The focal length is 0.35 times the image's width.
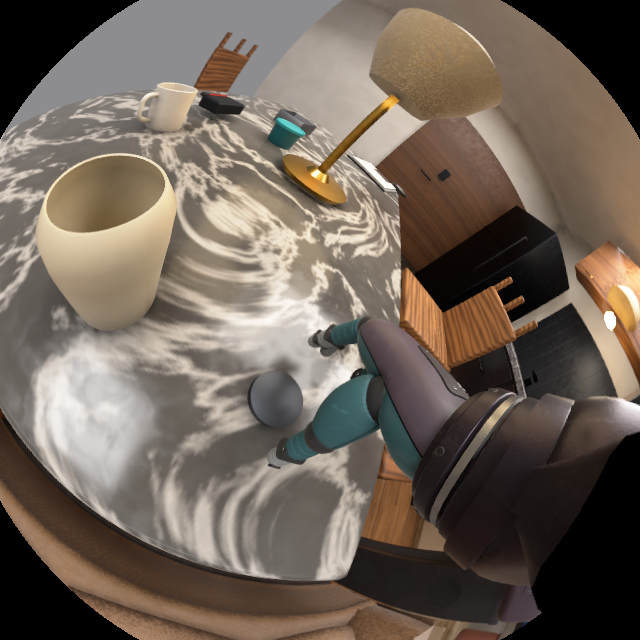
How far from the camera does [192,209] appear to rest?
23.2 cm

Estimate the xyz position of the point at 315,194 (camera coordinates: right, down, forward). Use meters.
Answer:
(-0.010, -0.276, 0.434)

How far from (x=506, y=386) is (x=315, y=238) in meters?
1.663

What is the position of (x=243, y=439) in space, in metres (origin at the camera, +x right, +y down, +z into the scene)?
(-0.067, 0.105, 0.167)

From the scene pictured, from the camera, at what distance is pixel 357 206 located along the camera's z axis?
60.8 cm

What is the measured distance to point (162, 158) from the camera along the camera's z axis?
22.6 cm

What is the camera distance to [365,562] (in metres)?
0.249

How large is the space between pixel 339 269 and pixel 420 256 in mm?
3202

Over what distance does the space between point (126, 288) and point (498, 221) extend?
3288mm

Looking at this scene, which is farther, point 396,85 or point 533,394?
point 533,394

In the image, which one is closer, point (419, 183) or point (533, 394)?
point (533, 394)

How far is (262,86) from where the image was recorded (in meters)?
1.810

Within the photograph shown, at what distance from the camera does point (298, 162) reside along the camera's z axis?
1.480 ft

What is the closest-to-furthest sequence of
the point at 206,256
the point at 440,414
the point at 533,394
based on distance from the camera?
1. the point at 440,414
2. the point at 206,256
3. the point at 533,394

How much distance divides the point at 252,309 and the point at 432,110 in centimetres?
49.8

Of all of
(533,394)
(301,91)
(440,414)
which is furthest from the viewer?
(301,91)

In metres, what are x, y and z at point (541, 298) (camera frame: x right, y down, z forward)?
(2.476, -0.240, 1.582)

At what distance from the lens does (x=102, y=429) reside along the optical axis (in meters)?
0.094

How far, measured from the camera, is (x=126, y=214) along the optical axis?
0.416 feet

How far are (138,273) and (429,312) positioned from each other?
57.02 inches

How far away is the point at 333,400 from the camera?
10.1cm

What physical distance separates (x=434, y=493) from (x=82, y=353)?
0.235 meters

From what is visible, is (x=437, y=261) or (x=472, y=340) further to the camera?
(x=437, y=261)
